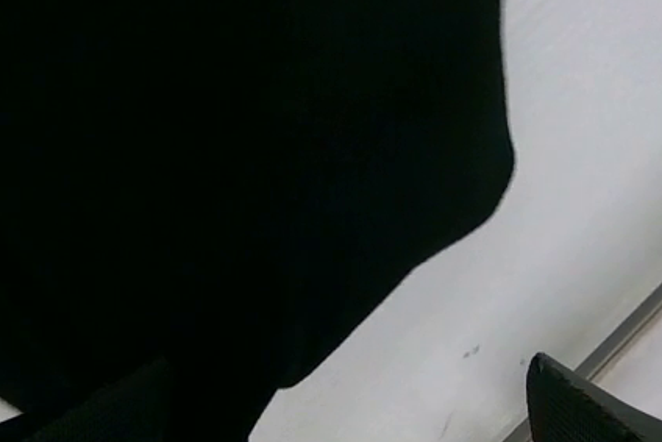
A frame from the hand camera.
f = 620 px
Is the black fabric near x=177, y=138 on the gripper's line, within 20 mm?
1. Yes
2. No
2.
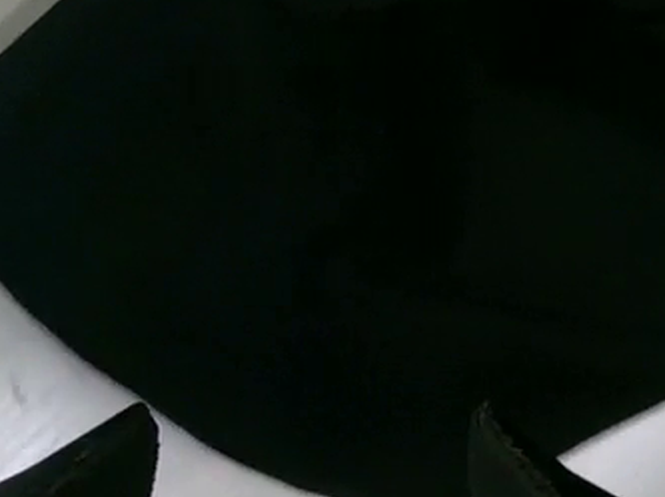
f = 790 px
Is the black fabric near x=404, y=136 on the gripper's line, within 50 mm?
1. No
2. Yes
2.
